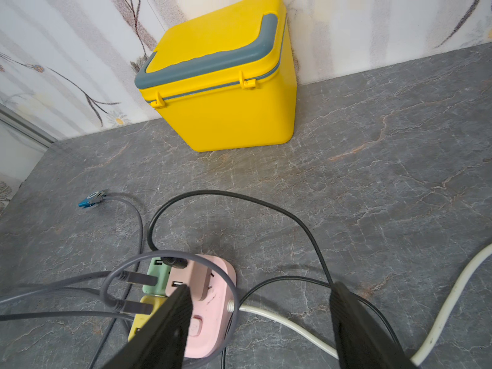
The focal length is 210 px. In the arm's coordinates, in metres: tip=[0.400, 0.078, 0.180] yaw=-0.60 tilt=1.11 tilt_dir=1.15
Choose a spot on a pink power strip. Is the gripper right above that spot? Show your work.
Pink power strip: pixel (209, 319)
Spot straight below the gripper: (308, 320)
Error right in the picture ≈ -0.102 m
Error up in the picture ≈ 0.000 m
Picture right, in the arm's axes = (cos(yaw), sin(yaw)) = (cos(-0.60), sin(-0.60)) = (0.825, -0.565)
Picture up, in the arm's axes = (-sin(yaw), cos(yaw)) = (0.565, 0.825)
Move = error right × picture right + error up × picture up = -0.102 × (0.825, -0.565) + 0.000 × (0.565, 0.825) = (-0.084, 0.058) m
Target = tip + move = (0.400, 0.078) + (-0.084, 0.058) = (0.316, 0.136) m
Length of the move = √((-0.084)² + 0.058²) = 0.102 m
Lined up (within 0.02 m)? 0.102 ≥ 0.02, so no
